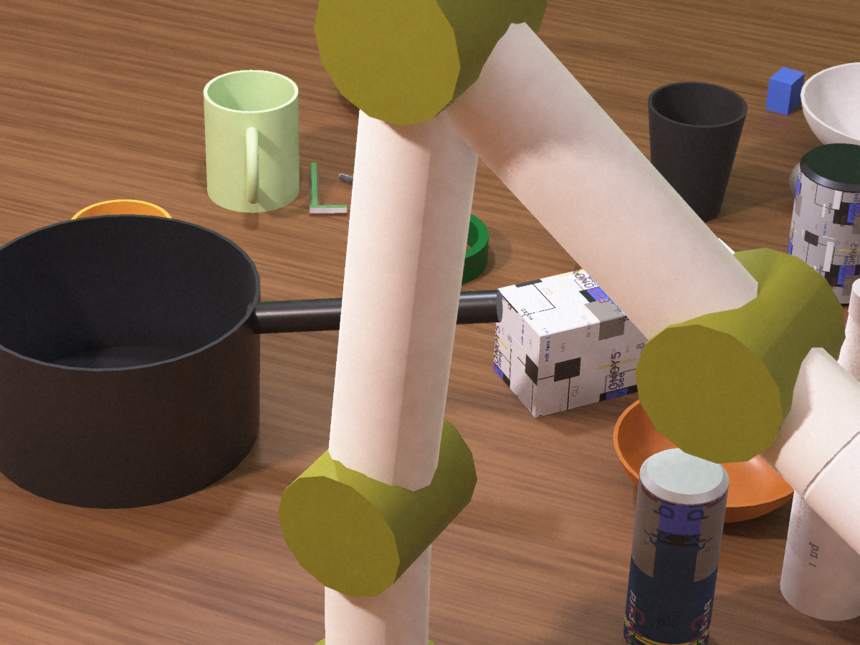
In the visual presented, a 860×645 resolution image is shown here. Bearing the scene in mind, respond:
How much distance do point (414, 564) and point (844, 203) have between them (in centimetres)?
59.0

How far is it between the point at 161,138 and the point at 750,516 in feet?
2.33

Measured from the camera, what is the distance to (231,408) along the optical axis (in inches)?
55.20

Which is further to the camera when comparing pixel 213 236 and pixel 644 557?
pixel 213 236

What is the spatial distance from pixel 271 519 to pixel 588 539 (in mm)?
213

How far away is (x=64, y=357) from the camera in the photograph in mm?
1535

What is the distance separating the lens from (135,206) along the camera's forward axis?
1589mm

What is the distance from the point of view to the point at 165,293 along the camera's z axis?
4.996ft

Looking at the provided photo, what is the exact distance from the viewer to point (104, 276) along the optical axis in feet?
4.97

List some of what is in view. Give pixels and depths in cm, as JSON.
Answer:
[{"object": "block", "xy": [785, 91], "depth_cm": 189.0}, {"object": "mug", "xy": [251, 140], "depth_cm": 166.7}]

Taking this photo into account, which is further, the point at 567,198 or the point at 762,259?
the point at 762,259

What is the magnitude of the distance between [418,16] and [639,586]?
1.534ft

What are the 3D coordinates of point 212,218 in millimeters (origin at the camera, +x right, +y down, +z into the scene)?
(-181, -87, 1719)

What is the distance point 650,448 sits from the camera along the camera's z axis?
1.44 m

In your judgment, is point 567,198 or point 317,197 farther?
point 317,197

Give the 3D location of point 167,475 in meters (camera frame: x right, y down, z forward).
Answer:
(-0.177, 0.103, 1.389)

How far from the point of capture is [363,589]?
1.11m

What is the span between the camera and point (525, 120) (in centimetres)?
95.2
